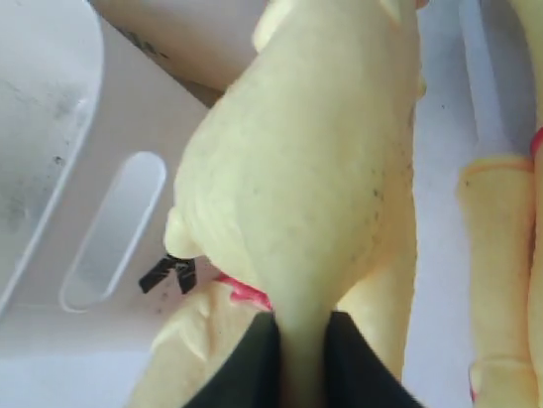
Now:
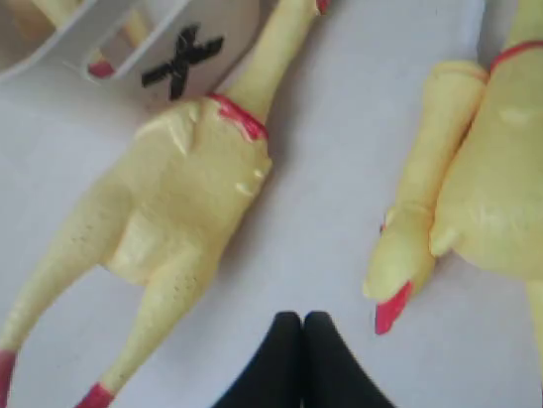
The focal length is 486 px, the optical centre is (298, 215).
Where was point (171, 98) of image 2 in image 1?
[184, 292]
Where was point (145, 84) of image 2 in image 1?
[146, 289]
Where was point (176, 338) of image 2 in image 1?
out of view
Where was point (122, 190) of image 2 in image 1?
out of view
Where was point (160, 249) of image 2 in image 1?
out of view
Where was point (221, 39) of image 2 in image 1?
hidden
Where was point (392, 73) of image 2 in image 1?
[421, 191]
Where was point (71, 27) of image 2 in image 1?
[31, 270]
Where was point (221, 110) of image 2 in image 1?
[233, 294]
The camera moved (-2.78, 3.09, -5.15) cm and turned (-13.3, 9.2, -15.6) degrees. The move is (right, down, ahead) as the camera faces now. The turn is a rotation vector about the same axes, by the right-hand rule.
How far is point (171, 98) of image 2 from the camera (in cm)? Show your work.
Match in image 1: (184, 292)
Lens distortion: small
With the camera's turn undone = (184, 292) rotated by (13.3, -9.2, 15.6) degrees = (97, 134)
Disparity in x = 97 − 171 = -74 px
Pixels from centre = 97 − 298 = -201 px
Depth = (focal length × move right − pixels from centre × move ahead) / disparity = (486 × (-2.78) − (-201) × (-5.15)) / (-74) = (-1351.08 − 1035.15) / (-74) = -2386.23 / (-74) = 32.2 cm
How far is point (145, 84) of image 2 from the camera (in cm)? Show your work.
Match in image 1: (146, 289)
Lens distortion: small
With the camera's turn undone = (146, 289) rotated by (13.3, -9.2, 15.6) degrees = (55, 120)
Disparity in x = 55 − 145 = -90 px
Pixels from centre = 55 − 298 = -243 px
Depth = (focal length × move right − pixels from centre × move ahead) / disparity = (486 × (-2.78) − (-243) × (-5.15)) / (-90) = (-1351.08 − 1251.45) / (-90) = -2602.53 / (-90) = 28.9 cm
